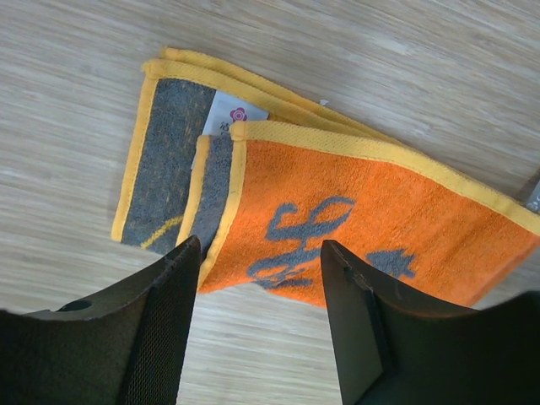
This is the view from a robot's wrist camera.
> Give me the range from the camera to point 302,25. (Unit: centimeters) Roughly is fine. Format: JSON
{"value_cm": 17}
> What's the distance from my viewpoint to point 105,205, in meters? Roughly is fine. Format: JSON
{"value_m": 0.21}
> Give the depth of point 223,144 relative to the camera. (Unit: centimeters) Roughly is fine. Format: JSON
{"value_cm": 17}
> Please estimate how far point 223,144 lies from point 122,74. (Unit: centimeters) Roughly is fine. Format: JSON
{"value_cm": 7}
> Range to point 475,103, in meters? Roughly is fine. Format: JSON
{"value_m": 0.19}
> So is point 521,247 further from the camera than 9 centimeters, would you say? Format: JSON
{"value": true}
